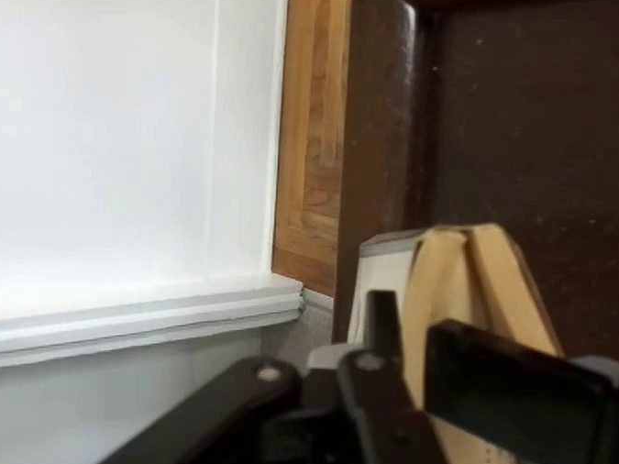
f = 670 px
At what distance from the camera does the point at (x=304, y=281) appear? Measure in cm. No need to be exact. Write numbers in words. one hundred fifty-three centimetres
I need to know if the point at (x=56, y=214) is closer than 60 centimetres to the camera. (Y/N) N
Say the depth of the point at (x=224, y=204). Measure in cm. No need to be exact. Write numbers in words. one hundred fifty-two centimetres
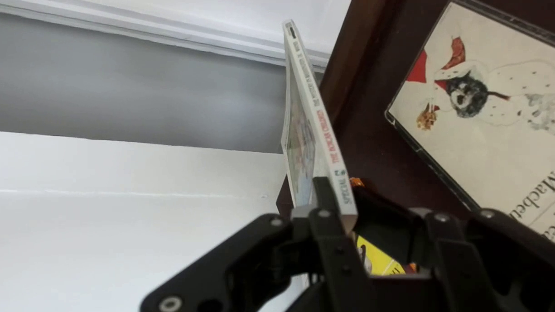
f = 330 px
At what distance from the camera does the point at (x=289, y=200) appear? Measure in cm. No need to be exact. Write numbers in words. forty-eight centimetres
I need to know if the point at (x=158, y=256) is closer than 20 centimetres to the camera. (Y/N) N
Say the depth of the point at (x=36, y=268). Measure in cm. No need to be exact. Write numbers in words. thirty-five centimetres
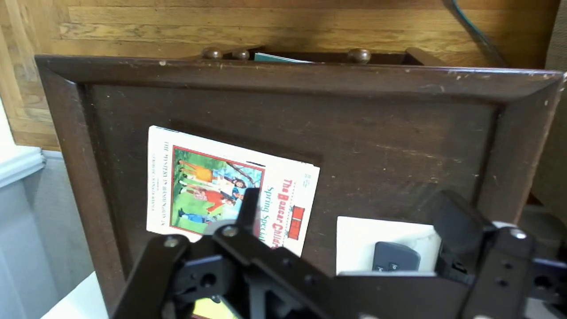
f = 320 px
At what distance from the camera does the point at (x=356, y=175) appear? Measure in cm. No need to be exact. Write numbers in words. thirty-five centimetres
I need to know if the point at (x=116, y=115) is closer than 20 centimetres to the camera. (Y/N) N
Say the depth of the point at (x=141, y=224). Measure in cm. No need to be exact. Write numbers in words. forty-five centimetres
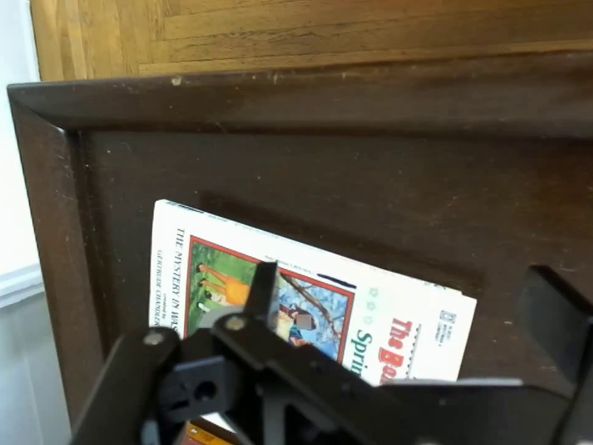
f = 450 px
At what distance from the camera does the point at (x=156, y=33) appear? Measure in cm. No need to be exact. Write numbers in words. one hundred twenty centimetres
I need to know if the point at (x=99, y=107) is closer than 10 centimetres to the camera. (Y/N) N
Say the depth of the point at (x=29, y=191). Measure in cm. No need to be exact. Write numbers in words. thirty-four centimetres
